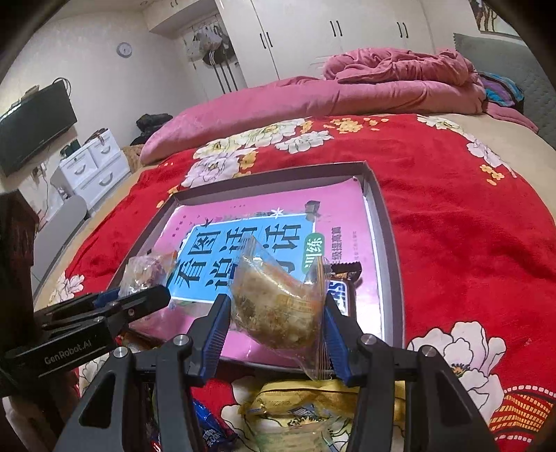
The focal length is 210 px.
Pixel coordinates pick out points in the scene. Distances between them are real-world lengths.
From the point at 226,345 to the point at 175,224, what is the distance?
219 mm

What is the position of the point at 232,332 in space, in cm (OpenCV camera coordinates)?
(-3.6, 7.4, 16.3)

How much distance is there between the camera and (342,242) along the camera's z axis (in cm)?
19.6

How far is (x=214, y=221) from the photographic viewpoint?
0.927ft

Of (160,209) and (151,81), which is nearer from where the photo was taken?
(160,209)

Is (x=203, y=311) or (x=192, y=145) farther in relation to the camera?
(x=192, y=145)

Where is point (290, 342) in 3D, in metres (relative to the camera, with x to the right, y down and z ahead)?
(0.007, 0.048, 0.097)

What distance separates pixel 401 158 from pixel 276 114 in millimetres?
404

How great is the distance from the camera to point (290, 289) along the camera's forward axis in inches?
4.06

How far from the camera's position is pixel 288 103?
0.521 m

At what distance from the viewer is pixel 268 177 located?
282mm

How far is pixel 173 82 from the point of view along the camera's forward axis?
2084 millimetres

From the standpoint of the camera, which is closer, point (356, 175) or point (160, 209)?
point (356, 175)

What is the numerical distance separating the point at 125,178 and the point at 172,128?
1.041 metres

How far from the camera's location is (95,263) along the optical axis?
320 mm

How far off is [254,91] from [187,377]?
78.2 centimetres

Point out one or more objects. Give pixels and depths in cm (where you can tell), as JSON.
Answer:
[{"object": "clear bag", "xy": [278, 303]}, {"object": "dark bar", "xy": [342, 282], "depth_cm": 14.7}]

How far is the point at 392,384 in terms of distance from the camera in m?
0.050
